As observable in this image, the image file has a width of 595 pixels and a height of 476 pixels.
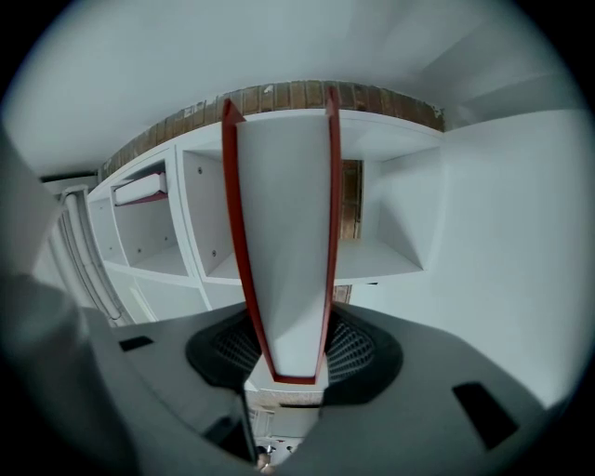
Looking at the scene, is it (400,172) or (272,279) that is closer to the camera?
(272,279)

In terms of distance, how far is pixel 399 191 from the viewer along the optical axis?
321mm

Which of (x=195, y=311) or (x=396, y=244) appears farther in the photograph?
(x=195, y=311)

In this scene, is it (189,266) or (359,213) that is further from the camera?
(359,213)

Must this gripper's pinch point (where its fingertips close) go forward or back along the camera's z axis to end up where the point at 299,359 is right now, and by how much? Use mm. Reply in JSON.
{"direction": "back", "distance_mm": 21}

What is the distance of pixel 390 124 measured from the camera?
0.171m

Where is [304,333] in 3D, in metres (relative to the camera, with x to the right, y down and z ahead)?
(0.005, 0.062, 0.079)

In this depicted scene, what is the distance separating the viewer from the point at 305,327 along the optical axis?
0.255 feet

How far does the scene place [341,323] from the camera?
70 millimetres

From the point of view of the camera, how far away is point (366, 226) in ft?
1.468

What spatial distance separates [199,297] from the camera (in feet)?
1.959

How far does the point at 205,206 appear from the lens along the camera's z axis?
0.908 ft

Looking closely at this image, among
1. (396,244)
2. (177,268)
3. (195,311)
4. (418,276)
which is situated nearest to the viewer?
(418,276)

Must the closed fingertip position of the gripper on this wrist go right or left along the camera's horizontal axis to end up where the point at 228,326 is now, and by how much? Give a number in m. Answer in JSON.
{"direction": "left", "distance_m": 0.025}

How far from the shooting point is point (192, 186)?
9.14 inches

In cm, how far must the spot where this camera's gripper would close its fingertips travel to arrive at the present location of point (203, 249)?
24.9

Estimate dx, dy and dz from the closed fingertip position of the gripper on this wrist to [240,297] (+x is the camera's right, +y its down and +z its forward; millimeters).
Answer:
(-193, 168, 353)

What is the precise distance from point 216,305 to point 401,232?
523 millimetres

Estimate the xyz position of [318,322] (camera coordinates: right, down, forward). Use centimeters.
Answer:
(1.3, 5.2, 7.6)

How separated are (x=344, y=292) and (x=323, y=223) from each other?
667 mm

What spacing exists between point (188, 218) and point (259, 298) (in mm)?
253

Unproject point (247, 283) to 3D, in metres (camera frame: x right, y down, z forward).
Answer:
(-0.024, 0.024, 0.066)

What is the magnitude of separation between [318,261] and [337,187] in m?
0.035

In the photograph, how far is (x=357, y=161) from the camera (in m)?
0.454

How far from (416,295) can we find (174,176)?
58.7 cm

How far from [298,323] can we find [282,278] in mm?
33

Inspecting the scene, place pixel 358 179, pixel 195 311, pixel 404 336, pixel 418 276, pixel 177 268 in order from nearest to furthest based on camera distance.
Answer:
pixel 404 336
pixel 418 276
pixel 177 268
pixel 358 179
pixel 195 311
